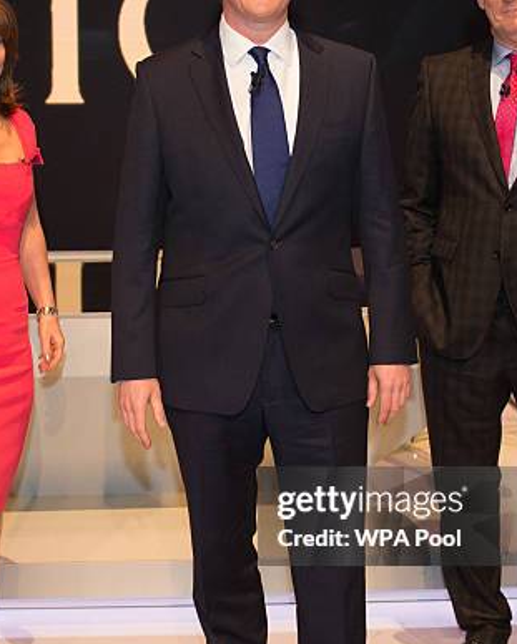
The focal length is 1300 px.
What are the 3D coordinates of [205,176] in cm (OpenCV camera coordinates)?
(-10, -27, 241)

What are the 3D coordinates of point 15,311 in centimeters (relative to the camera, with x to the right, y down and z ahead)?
(-54, -2, 292)

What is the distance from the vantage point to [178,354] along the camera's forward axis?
2.49 meters

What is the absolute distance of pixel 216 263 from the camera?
244 centimetres

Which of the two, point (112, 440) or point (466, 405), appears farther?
point (112, 440)

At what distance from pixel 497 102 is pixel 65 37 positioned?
368 centimetres

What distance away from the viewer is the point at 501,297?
3.11 meters

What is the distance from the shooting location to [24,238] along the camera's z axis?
3031 millimetres

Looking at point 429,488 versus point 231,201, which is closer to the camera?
point 231,201

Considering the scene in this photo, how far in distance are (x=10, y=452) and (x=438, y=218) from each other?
118 cm

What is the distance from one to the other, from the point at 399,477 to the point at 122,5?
334 centimetres

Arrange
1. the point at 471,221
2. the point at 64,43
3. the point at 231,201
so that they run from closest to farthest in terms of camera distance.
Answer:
the point at 231,201 < the point at 471,221 < the point at 64,43

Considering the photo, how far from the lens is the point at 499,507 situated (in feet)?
11.1

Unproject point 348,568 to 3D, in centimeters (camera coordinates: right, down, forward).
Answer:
(17, 48, 252)

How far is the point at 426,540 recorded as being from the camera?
3.77 metres

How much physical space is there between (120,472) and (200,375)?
1.68 m

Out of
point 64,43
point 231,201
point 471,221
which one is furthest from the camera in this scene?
point 64,43

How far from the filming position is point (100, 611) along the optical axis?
371cm

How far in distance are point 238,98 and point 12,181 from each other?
0.64 meters

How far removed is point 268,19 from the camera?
2415mm

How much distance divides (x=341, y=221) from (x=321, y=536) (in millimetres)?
615

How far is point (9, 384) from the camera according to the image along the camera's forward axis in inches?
114

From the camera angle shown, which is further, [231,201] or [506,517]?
[506,517]
